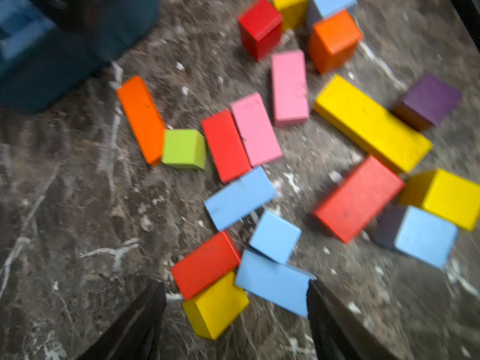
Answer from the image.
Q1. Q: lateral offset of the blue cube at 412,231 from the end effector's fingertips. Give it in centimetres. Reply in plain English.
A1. 12.3 cm to the right, more or less.

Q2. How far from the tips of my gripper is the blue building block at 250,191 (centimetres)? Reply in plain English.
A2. 9.1 cm, roughly.

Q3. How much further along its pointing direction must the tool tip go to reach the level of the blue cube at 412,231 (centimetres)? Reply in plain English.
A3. That'd be 4.4 cm.

